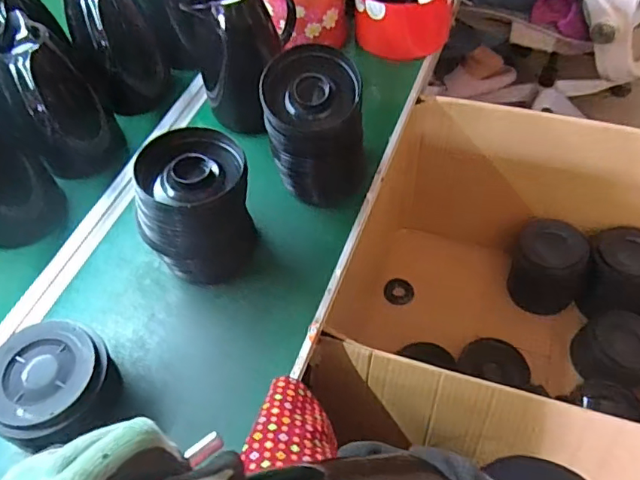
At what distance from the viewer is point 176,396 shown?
58.0 cm

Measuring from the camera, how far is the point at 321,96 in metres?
0.641

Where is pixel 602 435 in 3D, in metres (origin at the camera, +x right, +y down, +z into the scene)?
(0.319, 0.221, 0.578)

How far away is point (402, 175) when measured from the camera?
3.416ft

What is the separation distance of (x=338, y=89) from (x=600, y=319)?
2.115 ft

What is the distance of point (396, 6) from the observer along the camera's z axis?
85.4cm

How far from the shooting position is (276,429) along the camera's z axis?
465mm

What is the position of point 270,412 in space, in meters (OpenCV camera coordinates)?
(-0.047, 0.165, 0.490)

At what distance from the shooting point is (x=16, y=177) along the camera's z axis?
2.349ft

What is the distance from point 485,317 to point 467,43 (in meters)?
1.126

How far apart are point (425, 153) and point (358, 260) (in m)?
0.276

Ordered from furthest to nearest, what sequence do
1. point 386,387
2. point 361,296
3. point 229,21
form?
point 361,296 > point 229,21 > point 386,387

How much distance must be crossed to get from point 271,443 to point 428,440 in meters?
0.281

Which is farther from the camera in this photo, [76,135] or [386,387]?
[76,135]

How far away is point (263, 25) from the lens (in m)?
0.747

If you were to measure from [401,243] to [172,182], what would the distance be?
0.690m

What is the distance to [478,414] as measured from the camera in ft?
2.001

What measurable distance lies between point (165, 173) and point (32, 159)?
0.916 feet

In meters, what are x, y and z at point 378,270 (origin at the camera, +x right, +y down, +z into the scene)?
(0.126, 0.066, 1.106)

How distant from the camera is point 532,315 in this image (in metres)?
1.026

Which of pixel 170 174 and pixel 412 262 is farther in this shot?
pixel 412 262

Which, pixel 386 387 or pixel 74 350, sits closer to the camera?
pixel 74 350

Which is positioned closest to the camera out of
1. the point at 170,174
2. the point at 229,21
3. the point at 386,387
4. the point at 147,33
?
the point at 170,174
